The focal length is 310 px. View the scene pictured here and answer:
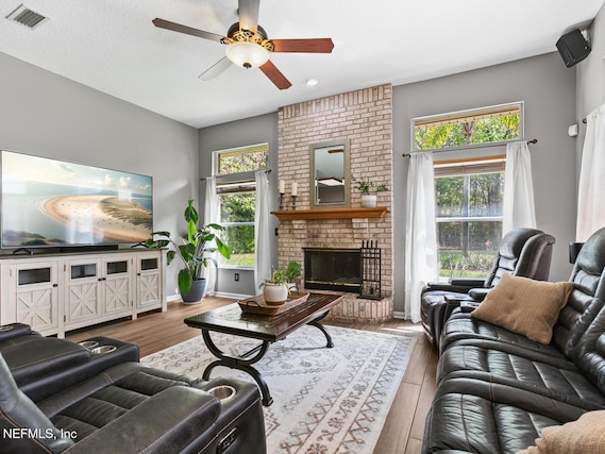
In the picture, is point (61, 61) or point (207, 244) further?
point (207, 244)

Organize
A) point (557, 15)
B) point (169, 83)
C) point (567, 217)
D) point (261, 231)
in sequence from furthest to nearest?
point (261, 231)
point (169, 83)
point (567, 217)
point (557, 15)

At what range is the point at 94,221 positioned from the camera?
3828 millimetres

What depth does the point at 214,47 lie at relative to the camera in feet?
10.4

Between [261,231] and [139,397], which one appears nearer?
[139,397]

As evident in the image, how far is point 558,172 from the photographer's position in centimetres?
333

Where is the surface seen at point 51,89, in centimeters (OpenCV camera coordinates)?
(-297, -162, 368)

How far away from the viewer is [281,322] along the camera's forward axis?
85.0 inches

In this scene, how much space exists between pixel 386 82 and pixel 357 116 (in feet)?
1.75

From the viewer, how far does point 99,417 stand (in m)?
1.17

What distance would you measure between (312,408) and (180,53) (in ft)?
11.5

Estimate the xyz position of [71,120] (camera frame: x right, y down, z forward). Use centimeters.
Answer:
(-288, -133, 389)

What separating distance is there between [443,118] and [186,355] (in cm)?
392

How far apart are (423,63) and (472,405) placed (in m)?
3.56

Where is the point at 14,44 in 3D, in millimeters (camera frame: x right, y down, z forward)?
(-2882, -1829, 3112)

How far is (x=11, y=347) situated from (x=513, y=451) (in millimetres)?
2020

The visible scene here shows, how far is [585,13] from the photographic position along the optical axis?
275 cm

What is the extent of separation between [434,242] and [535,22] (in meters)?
2.33

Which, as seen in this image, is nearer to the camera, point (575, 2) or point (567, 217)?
point (575, 2)

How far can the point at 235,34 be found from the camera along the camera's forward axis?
233cm

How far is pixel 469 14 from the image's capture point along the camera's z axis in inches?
107

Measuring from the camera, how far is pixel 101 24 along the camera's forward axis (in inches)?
111

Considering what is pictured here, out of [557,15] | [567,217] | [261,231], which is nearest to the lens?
[557,15]
